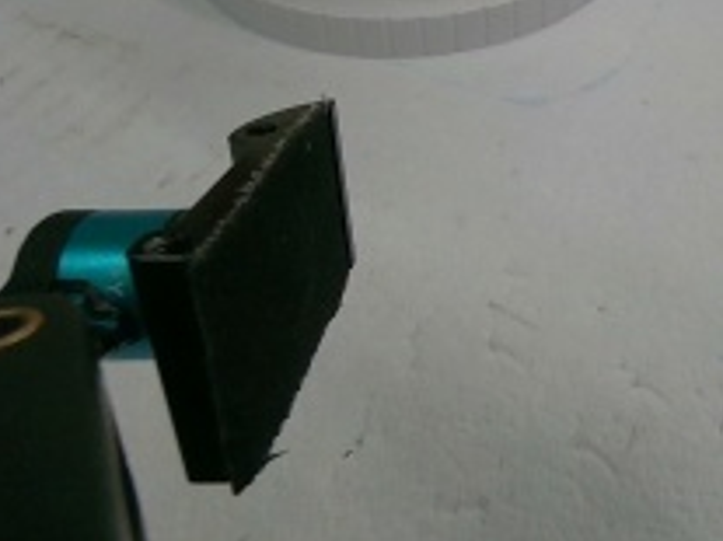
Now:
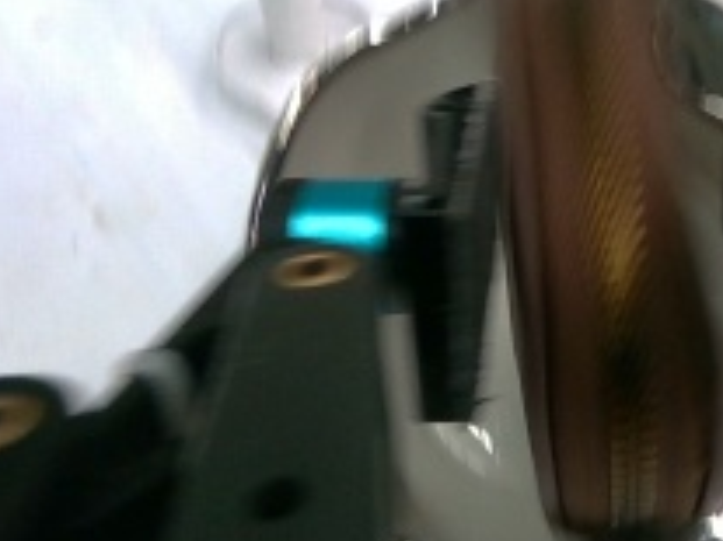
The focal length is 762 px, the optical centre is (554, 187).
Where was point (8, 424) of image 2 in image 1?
on the gripper
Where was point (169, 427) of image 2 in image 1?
on the gripper
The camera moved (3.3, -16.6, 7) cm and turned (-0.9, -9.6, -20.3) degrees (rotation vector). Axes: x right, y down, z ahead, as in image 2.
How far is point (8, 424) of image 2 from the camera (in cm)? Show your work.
In image 1: it moves with the camera, so can't triangulate
Estimated depth ≈ 5.5 cm
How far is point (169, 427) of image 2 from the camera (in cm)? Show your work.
In image 1: it moves with the camera, so can't triangulate
Estimated depth ≈ 6.5 cm
